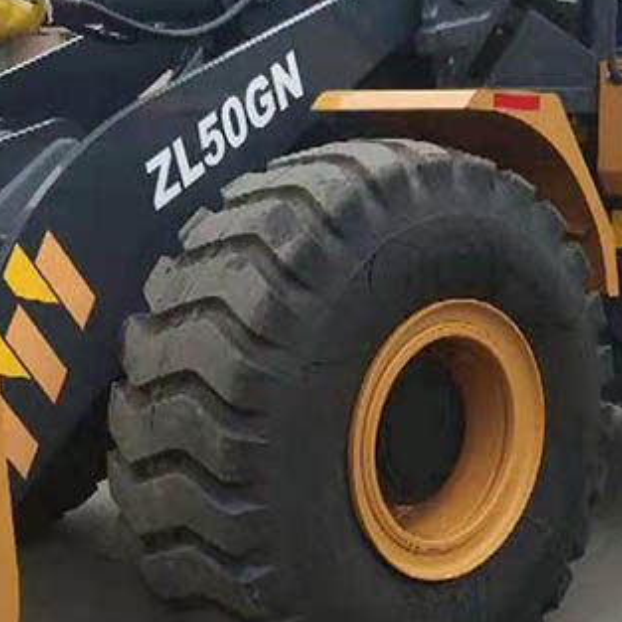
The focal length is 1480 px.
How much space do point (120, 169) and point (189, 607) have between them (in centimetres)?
104

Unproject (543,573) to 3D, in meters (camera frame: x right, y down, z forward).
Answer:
(0.59, 0.66, 3.76)

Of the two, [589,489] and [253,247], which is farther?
[589,489]

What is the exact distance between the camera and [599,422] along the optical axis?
12.7ft

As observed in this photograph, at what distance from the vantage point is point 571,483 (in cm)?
382

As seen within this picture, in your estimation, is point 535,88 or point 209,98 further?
point 535,88

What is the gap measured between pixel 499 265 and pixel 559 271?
0.23m

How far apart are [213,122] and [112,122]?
29 cm

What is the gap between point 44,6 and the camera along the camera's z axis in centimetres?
393

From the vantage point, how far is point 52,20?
4.10 metres

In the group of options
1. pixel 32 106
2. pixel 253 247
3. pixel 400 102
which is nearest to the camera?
pixel 253 247

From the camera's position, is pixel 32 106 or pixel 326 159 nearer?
pixel 326 159

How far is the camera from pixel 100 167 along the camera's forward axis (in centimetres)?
348

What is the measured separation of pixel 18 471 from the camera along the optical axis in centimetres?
338

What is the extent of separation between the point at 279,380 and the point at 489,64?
1572 millimetres

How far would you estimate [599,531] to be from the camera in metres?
5.26

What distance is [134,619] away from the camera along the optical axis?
4.29 metres

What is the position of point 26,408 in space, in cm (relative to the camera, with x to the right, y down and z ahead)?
(-66, 22, 339)

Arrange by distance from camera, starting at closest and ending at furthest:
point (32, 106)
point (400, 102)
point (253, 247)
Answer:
point (253, 247), point (400, 102), point (32, 106)

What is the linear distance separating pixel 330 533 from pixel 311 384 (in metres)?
0.34

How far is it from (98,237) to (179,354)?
0.45 metres

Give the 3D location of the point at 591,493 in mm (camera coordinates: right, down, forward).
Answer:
(726, 474, 3865)

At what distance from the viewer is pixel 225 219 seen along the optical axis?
3327mm
